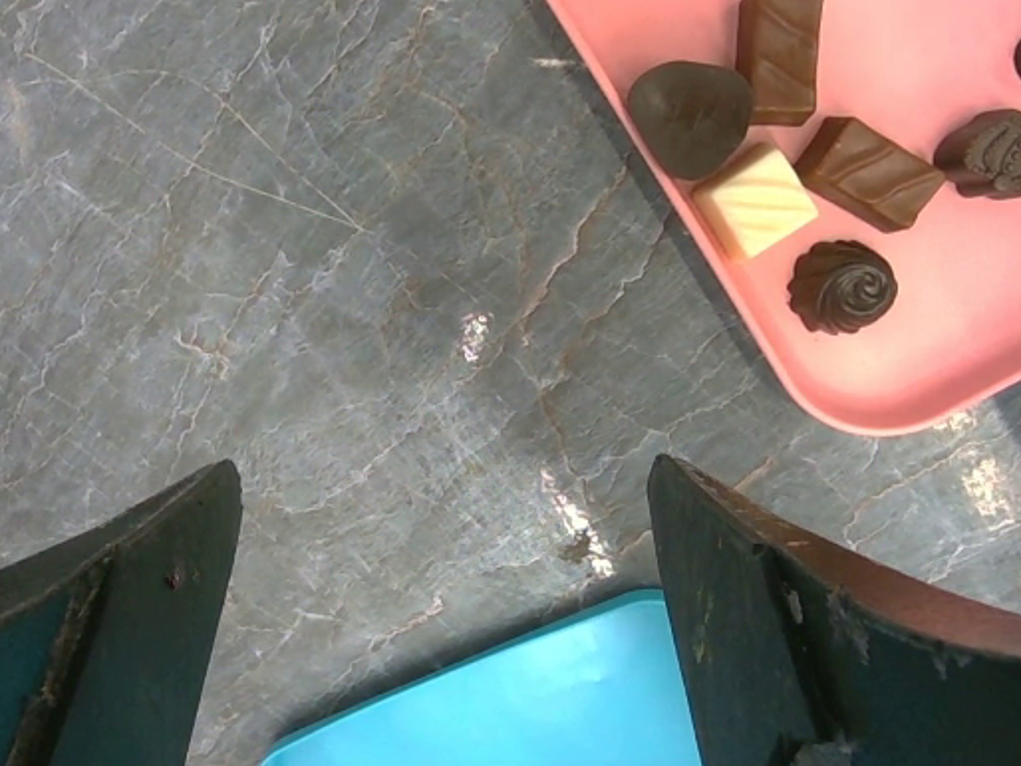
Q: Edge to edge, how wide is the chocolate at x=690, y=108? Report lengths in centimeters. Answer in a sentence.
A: The chocolate at x=690, y=108 is approximately 3.0 centimeters in width.
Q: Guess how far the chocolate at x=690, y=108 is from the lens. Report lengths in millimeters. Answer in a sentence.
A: Relative to the camera, the chocolate at x=690, y=108 sits at a depth of 213 millimeters.
